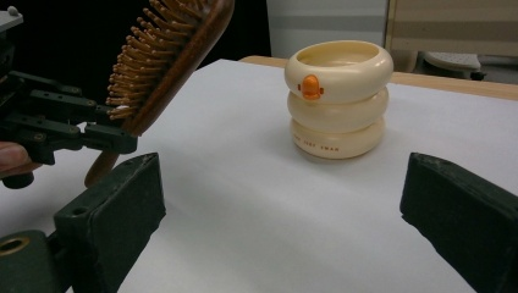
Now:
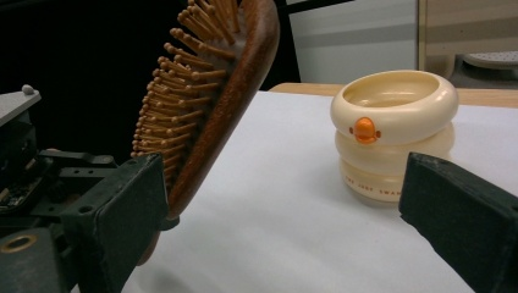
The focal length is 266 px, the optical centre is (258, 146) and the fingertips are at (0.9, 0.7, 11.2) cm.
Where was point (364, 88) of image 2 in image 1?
[319, 55]
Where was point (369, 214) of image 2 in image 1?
[311, 168]
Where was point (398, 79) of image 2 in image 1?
[349, 50]
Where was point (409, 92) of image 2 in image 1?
[356, 60]
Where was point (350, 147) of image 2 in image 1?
[299, 106]
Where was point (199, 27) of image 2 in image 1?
out of view
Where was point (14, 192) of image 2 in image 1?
out of view
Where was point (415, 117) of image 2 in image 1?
[355, 78]
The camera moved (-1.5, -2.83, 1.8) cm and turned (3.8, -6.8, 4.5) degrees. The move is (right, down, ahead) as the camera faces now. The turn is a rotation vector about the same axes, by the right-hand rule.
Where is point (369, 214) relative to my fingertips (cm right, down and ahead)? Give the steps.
In image 1: (311, 168)
Lens distortion: small
Corrected for the turn = (311, 168) rotated by (-3.8, 6.8, -4.5) degrees = (348, 181)
Parallax in y = 181 - 214 = -33 px
Pixels from centre = 181 - 146 = 35 px
Depth = (focal length * move down - pixels from centre * move ahead) / parallax = (266 * (-2.83) - 35 * 1.8) / (-33) = (-752.78 - 63) / (-33) = -815.78 / (-33) = 24.7 cm
Right of the camera = (x - centre x) * depth / focal length = (369 - 258) * 24.7 / 266 = 10.3 cm
Down from the camera = (y - centre y) * depth / focal length = (214 - 146) * 24.7 / 266 = 6.3 cm
Offset = (right, down, depth) - fingertips = (10.3, 6.3, 24.7) - (0.9, 0.7, 11.2) = (9.4, 5.6, 13.5) cm
Would closing now pinch that exact spot? no
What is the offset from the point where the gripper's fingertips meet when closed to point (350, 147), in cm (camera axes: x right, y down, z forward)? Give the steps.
In image 1: (299, 106)
Lens distortion: small
Corrected for the turn = (299, 106) rotated by (-3.8, 6.8, -4.5) degrees = (329, 119)
Parallax in y = 119 - 147 = -28 px
Pixels from centre = 119 - 146 = -27 px
Depth = (focal length * move down - pixels from centre * move ahead) / parallax = (266 * (-2.83) - (-27) * 1.8) / (-28) = (-752.78 - (-48.6)) / (-28) = -704.18 / (-28) = 25.1 cm
Right of the camera = (x - centre x) * depth / focal length = (350 - 258) * 25.1 / 266 = 8.7 cm
Down from the camera = (y - centre y) * depth / focal length = (147 - 146) * 25.1 / 266 = 0.1 cm
Offset = (right, down, depth) - fingertips = (8.7, 0.1, 25.1) - (0.9, 0.7, 11.2) = (7.8, -0.6, 13.9) cm
Would closing now pinch that exact spot? no
